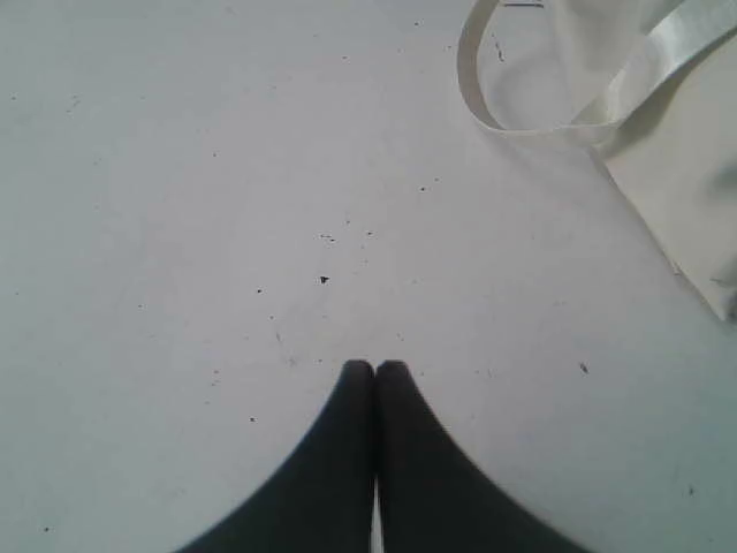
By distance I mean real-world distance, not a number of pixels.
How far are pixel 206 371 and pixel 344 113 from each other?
202mm

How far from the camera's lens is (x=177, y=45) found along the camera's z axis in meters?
0.464

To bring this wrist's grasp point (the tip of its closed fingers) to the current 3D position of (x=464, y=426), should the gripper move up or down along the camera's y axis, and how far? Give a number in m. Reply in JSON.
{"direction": "down", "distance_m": 0.039}

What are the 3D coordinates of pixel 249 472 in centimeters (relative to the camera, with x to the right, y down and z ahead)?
(-4.6, 8.6, 22.2)

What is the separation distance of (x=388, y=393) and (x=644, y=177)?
21.4cm

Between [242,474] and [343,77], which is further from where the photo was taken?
[343,77]

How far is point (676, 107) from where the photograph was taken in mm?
240

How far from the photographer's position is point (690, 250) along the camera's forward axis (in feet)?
0.803

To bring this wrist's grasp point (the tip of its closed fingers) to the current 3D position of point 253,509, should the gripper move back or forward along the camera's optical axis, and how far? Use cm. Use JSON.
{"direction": "back", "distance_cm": 5.2}

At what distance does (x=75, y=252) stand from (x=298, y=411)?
0.536ft

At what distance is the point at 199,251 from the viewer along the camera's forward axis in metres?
0.305

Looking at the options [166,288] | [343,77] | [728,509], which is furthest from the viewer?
[343,77]

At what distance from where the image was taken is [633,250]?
282 millimetres

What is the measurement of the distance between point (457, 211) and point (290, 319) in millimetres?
109

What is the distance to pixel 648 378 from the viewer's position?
0.776 ft

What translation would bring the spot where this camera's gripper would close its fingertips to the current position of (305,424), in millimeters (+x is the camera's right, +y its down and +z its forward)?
(-27, 40, 114)

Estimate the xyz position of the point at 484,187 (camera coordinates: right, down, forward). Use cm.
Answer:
(6.7, -3.6, 32.1)

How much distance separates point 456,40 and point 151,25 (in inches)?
10.30

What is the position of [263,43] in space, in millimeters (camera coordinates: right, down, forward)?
(-84, -169, 463)

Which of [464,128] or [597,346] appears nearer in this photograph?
[597,346]

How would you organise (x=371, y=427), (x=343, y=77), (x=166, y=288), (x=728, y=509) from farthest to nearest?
1. (x=343, y=77)
2. (x=166, y=288)
3. (x=728, y=509)
4. (x=371, y=427)

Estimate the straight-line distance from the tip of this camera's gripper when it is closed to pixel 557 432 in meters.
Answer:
0.135

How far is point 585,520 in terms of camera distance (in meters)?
0.204

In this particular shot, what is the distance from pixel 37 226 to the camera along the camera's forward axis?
327mm

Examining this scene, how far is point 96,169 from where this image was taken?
35.9 cm

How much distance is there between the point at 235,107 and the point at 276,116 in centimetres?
3.4
